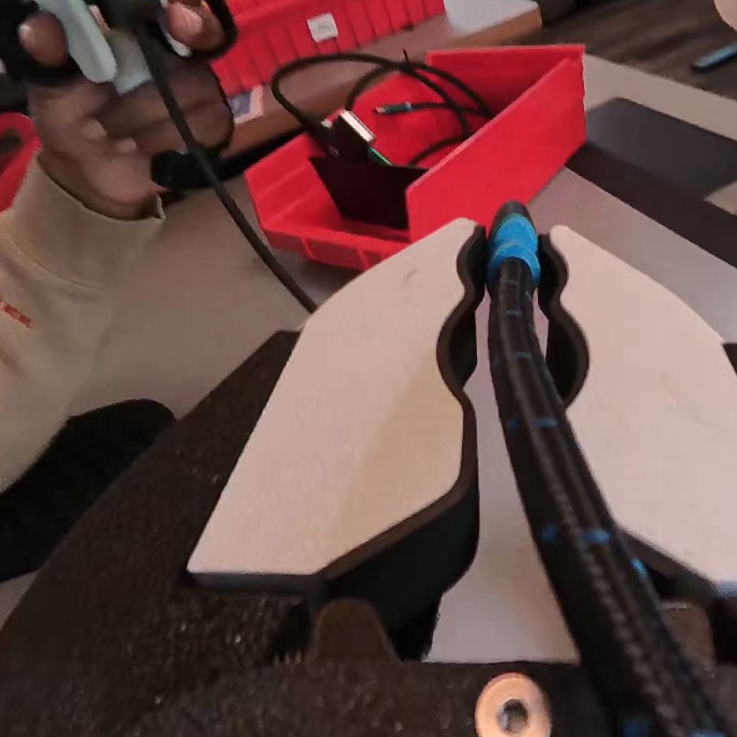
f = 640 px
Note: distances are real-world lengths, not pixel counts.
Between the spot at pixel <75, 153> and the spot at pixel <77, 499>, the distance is nine inches.
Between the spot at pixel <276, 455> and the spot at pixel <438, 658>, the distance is eleven inches.
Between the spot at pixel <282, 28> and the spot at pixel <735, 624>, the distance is forty-two inches.
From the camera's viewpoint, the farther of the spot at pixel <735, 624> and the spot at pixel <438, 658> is the spot at pixel <438, 658>.
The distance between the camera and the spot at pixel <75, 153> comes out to fourteen inches.
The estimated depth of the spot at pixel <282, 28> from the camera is thirty-eight inches.
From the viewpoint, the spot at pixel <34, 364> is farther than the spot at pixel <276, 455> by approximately fifteen inches.
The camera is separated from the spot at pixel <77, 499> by nineteen inches.
